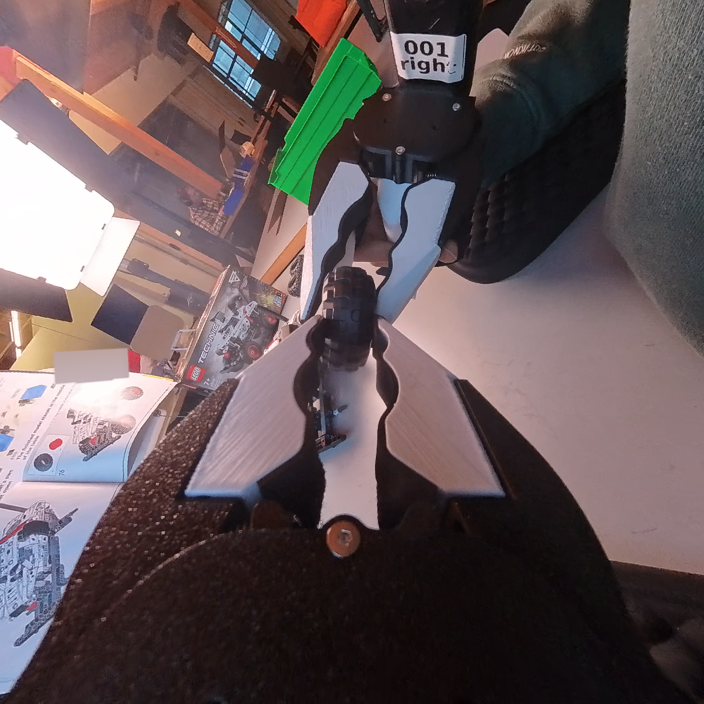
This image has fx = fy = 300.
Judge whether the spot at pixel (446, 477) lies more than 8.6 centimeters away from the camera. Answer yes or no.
no

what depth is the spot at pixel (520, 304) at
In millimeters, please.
That's 240 millimeters.

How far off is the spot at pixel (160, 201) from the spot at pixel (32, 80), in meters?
Roughly 1.377 meters in a straight line.

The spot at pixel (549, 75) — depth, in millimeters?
The spot at pixel (549, 75) sits about 198 millimeters away.

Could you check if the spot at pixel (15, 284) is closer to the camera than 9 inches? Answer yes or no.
no

